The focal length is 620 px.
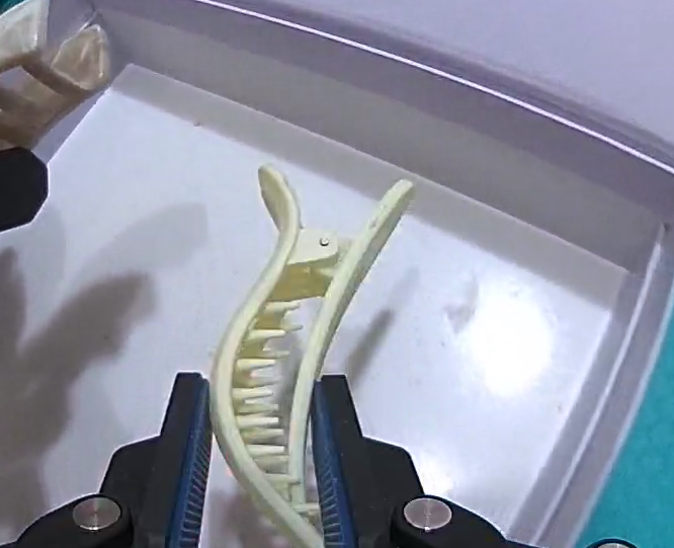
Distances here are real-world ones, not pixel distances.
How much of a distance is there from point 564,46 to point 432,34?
34mm

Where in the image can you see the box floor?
(527,307)

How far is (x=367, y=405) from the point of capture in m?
0.180

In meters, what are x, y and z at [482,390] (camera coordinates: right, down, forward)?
(0.043, 0.034, 0.177)

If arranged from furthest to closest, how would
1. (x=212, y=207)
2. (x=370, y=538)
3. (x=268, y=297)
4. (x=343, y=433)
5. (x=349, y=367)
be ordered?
(x=212, y=207) → (x=349, y=367) → (x=268, y=297) → (x=343, y=433) → (x=370, y=538)

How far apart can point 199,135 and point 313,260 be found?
123 mm

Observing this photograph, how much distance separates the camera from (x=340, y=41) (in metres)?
0.163

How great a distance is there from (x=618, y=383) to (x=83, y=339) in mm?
166

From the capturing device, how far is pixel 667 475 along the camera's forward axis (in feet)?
0.523

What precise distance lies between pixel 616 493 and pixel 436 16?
0.141 m

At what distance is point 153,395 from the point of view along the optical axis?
19.0cm

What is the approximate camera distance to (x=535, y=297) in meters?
0.185

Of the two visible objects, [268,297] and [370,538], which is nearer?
[370,538]

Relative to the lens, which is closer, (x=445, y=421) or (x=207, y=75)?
(x=445, y=421)

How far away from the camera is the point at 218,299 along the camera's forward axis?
0.654ft

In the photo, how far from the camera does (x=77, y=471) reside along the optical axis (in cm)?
18.3

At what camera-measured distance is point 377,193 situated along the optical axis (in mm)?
205

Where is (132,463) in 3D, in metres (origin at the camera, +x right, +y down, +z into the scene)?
(-0.031, 0.030, 0.089)
